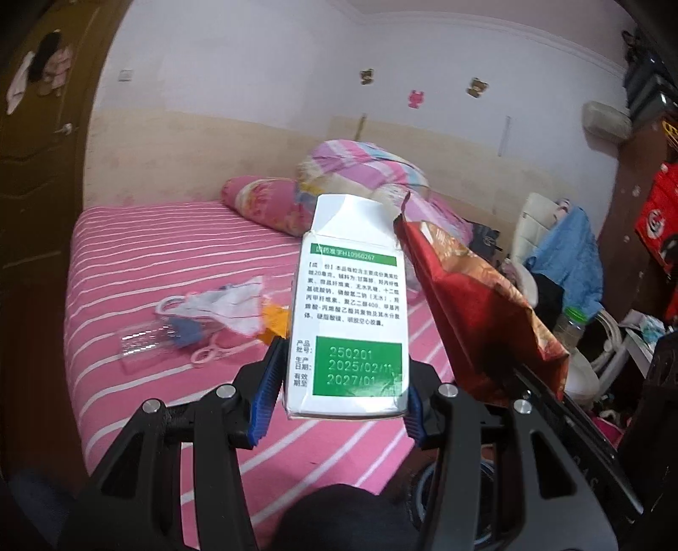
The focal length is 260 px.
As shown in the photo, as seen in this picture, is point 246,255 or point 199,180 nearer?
point 246,255

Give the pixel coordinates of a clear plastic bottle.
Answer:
(153,339)

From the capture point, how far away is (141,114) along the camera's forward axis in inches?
39.14

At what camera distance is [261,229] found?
111.1 centimetres

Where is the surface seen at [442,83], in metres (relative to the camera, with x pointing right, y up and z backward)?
(0.832, 1.521, -1.522)

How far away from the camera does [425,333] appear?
655mm

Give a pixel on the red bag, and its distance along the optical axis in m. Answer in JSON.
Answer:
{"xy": [479, 314], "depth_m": 0.110}

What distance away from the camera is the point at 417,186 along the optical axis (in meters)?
0.913

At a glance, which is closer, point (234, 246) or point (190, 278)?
point (190, 278)

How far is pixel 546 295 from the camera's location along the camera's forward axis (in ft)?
2.792

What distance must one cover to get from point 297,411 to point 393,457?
41.7cm

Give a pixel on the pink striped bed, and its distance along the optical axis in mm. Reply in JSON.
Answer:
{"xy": [148, 263], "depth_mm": 596}

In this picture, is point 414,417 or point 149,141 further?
point 149,141

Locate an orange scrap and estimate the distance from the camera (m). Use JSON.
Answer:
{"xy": [276, 322], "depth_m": 0.485}

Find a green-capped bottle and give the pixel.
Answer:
[572,326]

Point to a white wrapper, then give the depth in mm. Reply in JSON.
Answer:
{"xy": [229, 305], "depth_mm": 454}

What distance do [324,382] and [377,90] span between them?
2478mm

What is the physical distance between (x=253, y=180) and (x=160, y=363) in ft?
3.583

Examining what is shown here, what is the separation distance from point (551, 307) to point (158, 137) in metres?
2.271

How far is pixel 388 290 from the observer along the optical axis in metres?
0.091

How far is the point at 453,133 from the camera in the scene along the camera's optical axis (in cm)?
159.5

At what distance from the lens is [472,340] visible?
0.121 meters

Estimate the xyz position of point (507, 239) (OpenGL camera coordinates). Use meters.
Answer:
(1.179, 0.257, -1.524)
